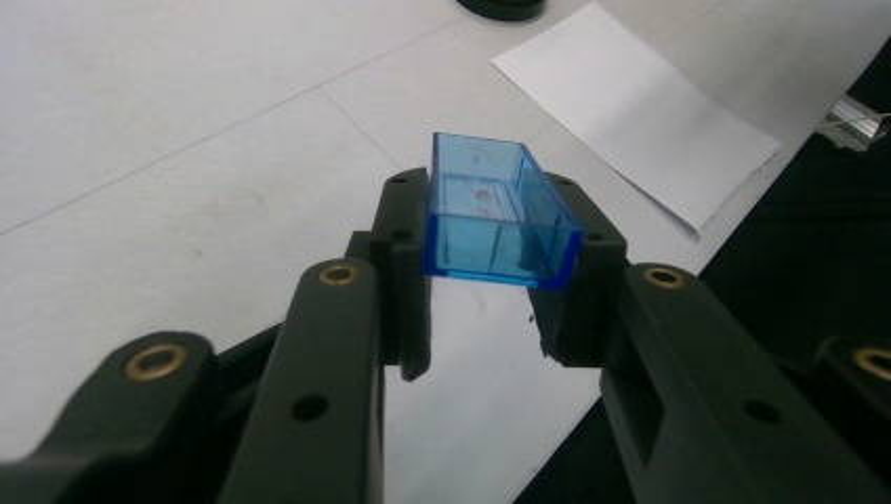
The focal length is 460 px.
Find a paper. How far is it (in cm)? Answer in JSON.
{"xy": [686, 152], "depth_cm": 26.2}
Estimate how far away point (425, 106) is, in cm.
24.3
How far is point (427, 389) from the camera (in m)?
0.17
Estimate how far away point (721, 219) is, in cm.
24.2
